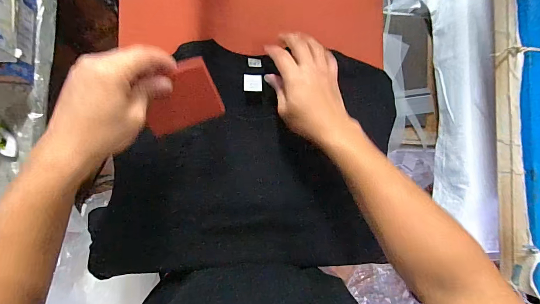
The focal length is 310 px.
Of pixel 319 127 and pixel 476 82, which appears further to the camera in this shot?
pixel 476 82

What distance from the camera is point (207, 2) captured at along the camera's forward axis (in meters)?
0.470

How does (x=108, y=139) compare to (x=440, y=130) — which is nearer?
(x=108, y=139)

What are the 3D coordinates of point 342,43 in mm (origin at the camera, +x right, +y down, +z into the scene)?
(116, -174, 494)

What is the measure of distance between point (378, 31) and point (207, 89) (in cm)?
32.0

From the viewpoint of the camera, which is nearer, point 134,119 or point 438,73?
point 134,119

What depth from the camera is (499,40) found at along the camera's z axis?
45.3 cm

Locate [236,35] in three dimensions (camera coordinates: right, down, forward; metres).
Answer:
(-0.052, -0.179, 0.472)

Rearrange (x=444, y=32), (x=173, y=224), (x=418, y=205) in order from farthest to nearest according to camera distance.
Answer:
(x=444, y=32)
(x=173, y=224)
(x=418, y=205)

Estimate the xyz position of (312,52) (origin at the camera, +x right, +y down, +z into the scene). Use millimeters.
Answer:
(57, -132, 410)

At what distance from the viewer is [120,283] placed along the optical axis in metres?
0.755

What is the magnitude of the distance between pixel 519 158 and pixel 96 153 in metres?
0.509

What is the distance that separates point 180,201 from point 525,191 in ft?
1.553

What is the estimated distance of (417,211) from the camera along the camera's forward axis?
1.100ft

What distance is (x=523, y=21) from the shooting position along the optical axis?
0.417 metres

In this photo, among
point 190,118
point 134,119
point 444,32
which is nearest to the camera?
point 134,119

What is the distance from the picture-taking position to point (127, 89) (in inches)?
11.19

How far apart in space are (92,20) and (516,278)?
3.384 feet

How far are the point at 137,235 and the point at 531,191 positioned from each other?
1.771ft

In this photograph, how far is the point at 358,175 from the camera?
1.201 ft

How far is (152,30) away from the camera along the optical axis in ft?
1.443

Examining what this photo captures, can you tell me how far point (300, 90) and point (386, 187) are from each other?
155mm

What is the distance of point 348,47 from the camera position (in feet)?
1.620
